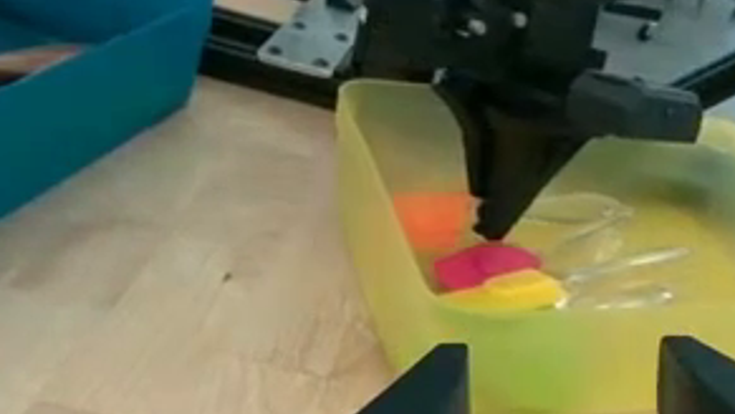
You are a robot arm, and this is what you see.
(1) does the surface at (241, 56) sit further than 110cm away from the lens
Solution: No.
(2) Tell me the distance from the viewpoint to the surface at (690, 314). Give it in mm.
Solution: Its depth is about 305mm.
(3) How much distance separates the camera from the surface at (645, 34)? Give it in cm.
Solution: 354.2cm or so.
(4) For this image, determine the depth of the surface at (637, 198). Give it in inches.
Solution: It's about 19.3in away.
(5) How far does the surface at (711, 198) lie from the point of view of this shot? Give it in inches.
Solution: It's about 19.1in away.
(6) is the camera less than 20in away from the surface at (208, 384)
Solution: Yes.
